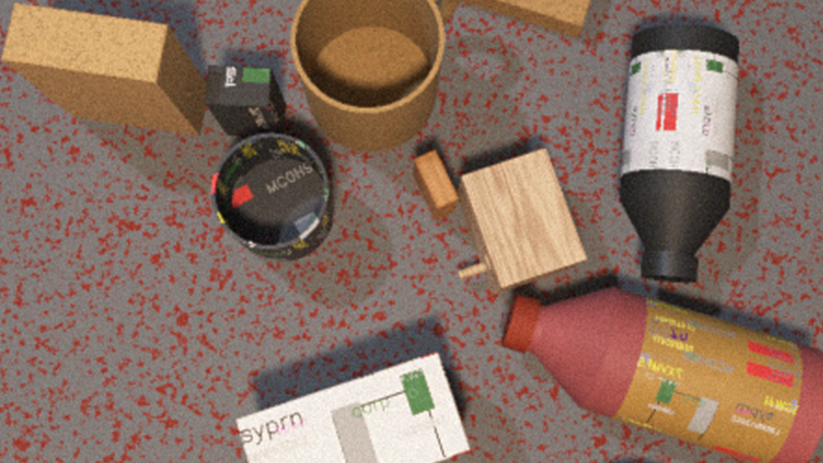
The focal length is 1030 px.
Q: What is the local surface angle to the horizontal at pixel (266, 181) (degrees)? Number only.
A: 0
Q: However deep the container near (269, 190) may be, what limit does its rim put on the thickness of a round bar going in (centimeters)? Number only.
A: 6
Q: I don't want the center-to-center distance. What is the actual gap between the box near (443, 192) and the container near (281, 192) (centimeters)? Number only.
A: 5
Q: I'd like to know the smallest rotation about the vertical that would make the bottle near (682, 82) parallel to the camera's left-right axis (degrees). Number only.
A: 83
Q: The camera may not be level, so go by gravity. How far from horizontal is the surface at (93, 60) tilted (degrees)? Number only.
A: 1
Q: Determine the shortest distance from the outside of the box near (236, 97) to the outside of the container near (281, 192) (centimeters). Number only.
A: 1
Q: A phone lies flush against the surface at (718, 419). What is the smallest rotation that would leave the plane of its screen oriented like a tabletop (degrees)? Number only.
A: 35
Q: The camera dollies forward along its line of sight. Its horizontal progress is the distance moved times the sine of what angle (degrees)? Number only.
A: 8
